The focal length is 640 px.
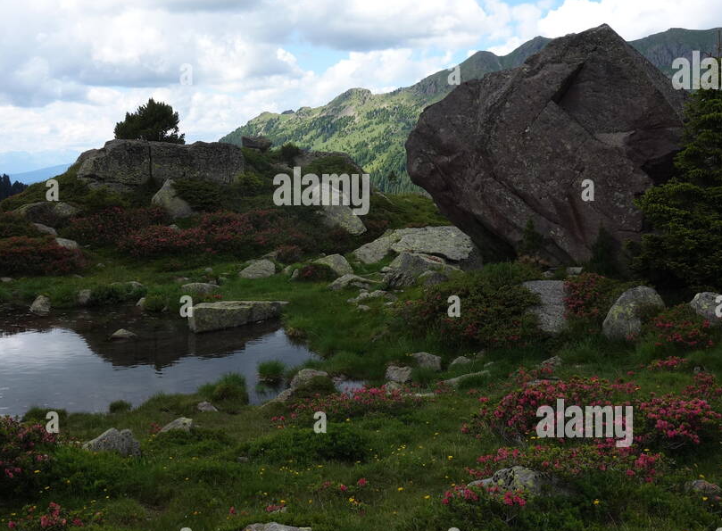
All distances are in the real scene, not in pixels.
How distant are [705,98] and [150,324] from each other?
25409 millimetres

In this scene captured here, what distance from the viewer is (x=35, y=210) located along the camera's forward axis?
4809 centimetres

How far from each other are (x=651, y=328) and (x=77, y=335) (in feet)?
77.4

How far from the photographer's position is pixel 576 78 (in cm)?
2812

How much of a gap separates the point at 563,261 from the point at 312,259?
20.2 meters

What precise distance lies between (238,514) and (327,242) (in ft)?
131

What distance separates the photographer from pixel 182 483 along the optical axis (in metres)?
12.7

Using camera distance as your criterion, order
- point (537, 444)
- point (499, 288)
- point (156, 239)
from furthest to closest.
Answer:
point (156, 239) > point (499, 288) > point (537, 444)

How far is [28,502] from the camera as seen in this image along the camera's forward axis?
11464mm

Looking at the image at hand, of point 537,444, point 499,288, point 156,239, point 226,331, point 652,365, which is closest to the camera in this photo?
point 537,444

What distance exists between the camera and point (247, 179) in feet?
198

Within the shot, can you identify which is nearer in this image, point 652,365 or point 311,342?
point 652,365

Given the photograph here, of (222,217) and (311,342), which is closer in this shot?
(311,342)

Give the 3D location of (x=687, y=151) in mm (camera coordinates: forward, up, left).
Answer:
(23265, 4065, -11477)

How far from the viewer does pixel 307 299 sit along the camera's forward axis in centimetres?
3424

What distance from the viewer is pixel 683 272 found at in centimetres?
2241

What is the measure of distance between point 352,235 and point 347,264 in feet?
37.6

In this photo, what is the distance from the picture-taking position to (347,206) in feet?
189

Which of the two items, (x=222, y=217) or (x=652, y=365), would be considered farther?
(x=222, y=217)

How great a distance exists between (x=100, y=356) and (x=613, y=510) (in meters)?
21.1

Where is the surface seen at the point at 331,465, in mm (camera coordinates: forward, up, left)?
(13879, -4234, 653)

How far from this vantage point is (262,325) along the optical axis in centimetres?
3159

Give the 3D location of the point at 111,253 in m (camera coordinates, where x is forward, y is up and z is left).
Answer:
(45.12, 0.91, 17.99)
